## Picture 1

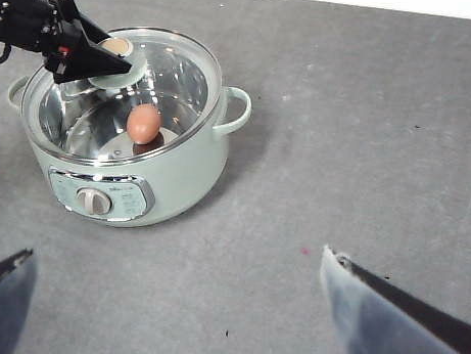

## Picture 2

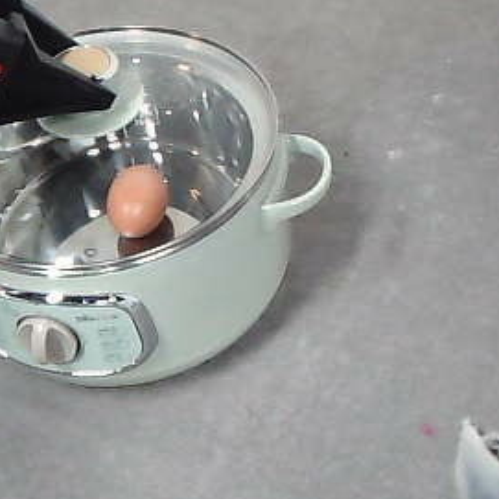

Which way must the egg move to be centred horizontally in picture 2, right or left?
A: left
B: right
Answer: B: right
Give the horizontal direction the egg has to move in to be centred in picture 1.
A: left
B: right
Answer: B: right
